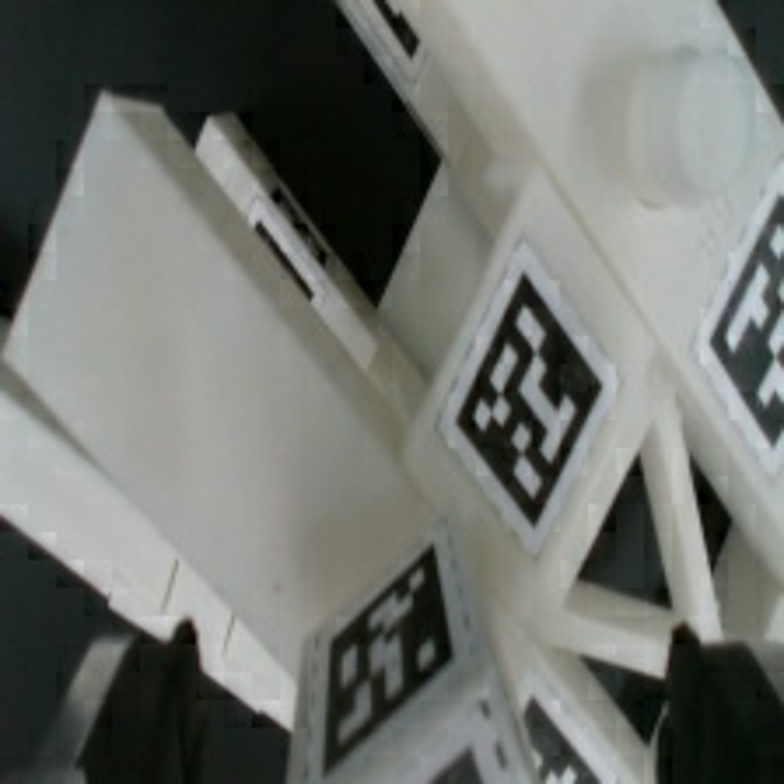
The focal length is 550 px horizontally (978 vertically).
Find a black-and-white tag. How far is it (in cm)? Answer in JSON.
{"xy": [533, 390], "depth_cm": 10.8}
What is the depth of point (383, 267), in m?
0.198
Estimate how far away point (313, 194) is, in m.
0.193
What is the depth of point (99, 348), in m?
0.098
